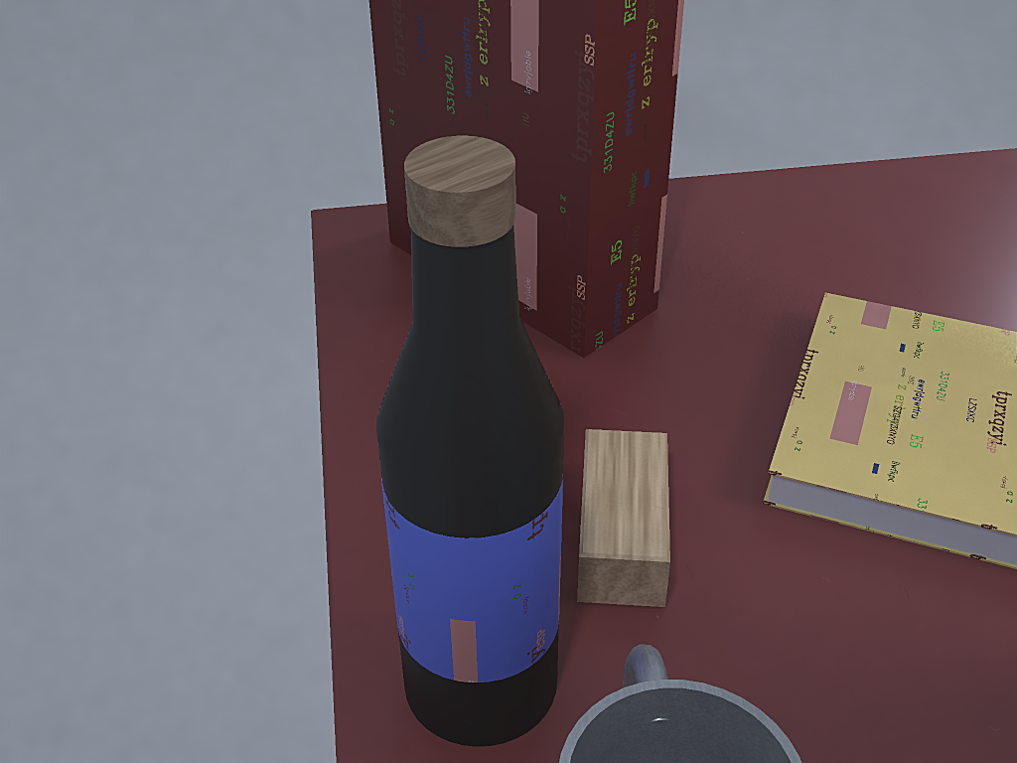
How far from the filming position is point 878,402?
0.57 metres

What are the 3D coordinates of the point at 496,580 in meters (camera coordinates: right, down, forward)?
(-0.004, 0.065, 0.392)

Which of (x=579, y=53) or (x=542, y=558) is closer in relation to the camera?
(x=542, y=558)

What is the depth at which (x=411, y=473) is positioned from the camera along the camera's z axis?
14.46 inches

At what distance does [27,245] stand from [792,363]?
71.06 inches

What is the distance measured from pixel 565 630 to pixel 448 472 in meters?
0.16

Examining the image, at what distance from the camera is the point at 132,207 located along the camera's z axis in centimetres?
220.9

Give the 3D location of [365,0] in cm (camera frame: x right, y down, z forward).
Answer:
(-34.3, -91.5, 290.6)

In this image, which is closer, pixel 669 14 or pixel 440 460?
pixel 440 460

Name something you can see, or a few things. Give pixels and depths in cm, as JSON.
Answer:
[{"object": "block", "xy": [625, 519], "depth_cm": 49.8}]

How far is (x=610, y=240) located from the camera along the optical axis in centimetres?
59.2

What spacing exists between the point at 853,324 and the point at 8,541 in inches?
51.24

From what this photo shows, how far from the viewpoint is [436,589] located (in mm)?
398

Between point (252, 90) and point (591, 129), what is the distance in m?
2.15

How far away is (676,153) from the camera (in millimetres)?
2337

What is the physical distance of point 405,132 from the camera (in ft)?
2.12

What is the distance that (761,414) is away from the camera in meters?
0.59

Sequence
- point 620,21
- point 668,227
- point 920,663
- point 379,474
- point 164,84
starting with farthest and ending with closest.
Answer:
1. point 164,84
2. point 668,227
3. point 379,474
4. point 620,21
5. point 920,663
